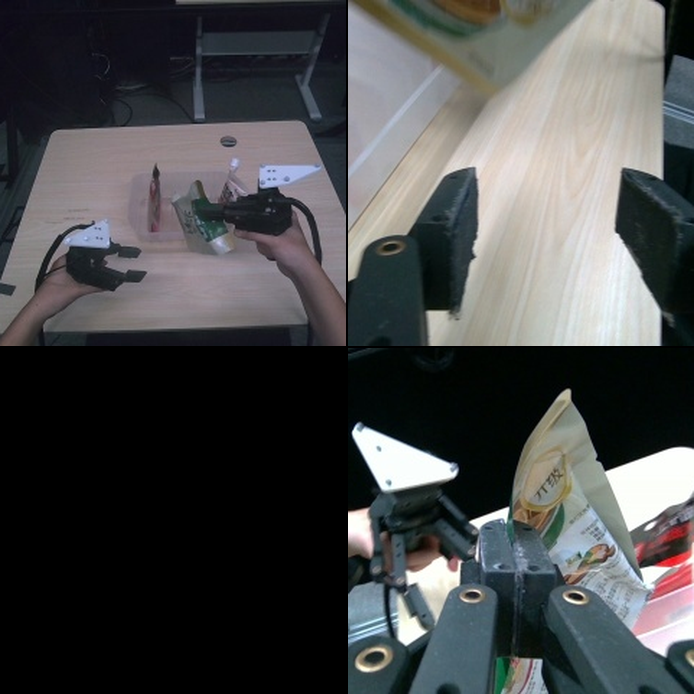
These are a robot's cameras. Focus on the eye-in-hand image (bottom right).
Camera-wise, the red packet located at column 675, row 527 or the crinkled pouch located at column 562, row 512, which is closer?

The crinkled pouch

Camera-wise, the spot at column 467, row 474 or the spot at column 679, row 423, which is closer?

The spot at column 467, row 474

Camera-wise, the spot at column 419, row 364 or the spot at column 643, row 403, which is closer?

The spot at column 419, row 364

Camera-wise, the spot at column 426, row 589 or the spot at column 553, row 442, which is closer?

The spot at column 553, row 442

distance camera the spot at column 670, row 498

524 millimeters

